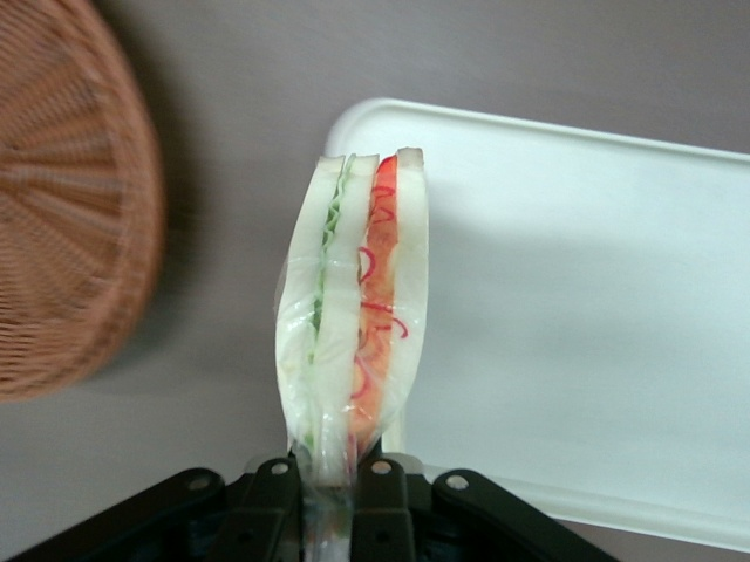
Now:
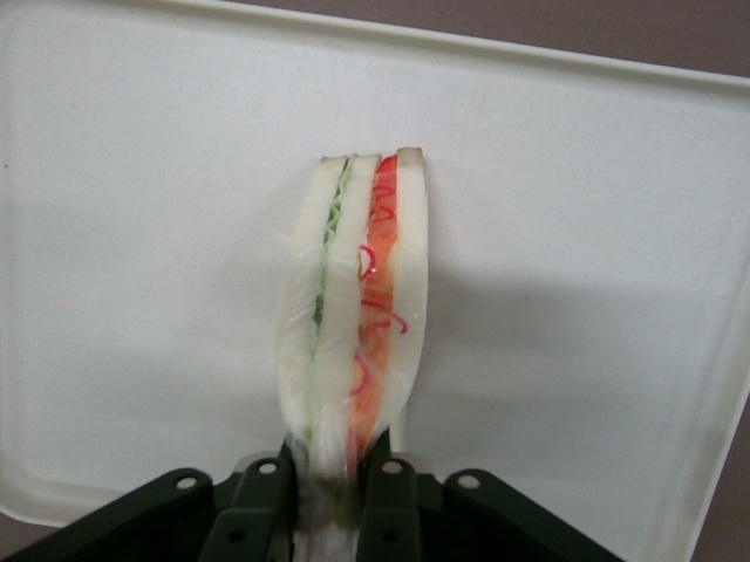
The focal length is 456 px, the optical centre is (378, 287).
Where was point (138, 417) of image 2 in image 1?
[419, 408]
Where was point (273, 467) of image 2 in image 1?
on the gripper
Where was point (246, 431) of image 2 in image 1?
[500, 420]
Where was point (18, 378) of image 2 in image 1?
hidden
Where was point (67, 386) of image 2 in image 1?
hidden
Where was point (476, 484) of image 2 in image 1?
on the gripper
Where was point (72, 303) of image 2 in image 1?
hidden
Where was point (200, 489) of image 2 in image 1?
on the gripper
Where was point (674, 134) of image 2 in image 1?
out of view
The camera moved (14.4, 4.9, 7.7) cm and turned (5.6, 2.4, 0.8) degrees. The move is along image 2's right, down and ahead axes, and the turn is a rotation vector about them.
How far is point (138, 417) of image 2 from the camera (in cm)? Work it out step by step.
In image 1: (419, 408)
Lens distortion: small
With the camera's turn undone = (419, 408) rotated by (-5.6, -2.4, -0.8) degrees = (403, 456)
Parallax in x = 403 - 138 = 265 px
Pixels from centre = 403 - 378 = 25 px
Depth = (focal length * move right - pixels from centre * move ahead) / parallax = (456 * 14.4 - 25 * 7.7) / 265 = (6566.4 - 192.5) / 265 = 6373.9 / 265 = 24.1 cm
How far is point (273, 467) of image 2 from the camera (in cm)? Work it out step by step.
In image 1: it moves with the camera, so can't triangulate
Estimated depth: about 11.8 cm
